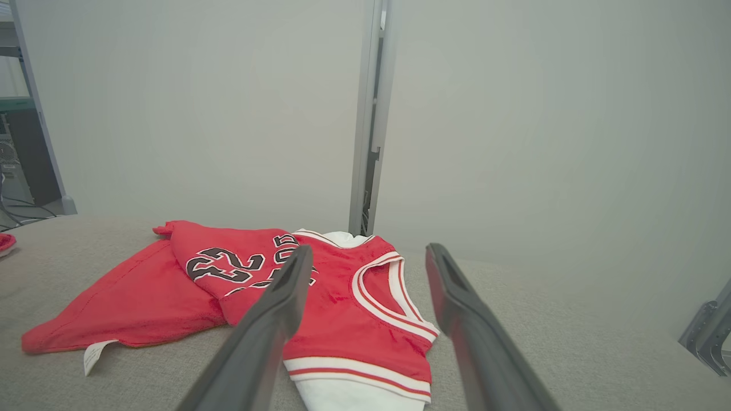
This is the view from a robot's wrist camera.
[request] Please compute the straight-line distance between the garment at pixel column 343, row 319 and point column 143, row 199. Give it in millimeters. No need to be exact.
[reply] about 909 millimeters
[request] how far apart point column 416, row 279 and point column 340, row 127
Give it in millimeters. No need to be exact.
[reply] about 461 millimeters
[request] If you stretched a string from point column 99, row 239 straight to point column 543, row 207, how long would it be in millimeters? No need to be exact.
[reply] about 898 millimeters
[request] Pick the farther one: point column 99, row 239 or the garment at pixel column 343, row 319.
[reply] point column 99, row 239
[request] What's the z-distance of point column 543, row 207 from the camera in millimeters? No need to be exact.
[reply] about 701 millimeters
[request] How far is point column 340, row 127 from where the picture was taken in millimeters? No need to be exact.
[reply] about 700 millimeters
[request] Any idea how far point column 507, row 225 is from point column 388, row 123 in millimeters? No need to be exact.
[reply] about 404 millimeters
[request] Is point column 388, row 123 more than 1000 millimeters from where the picture was taken? True or false?
[reply] false
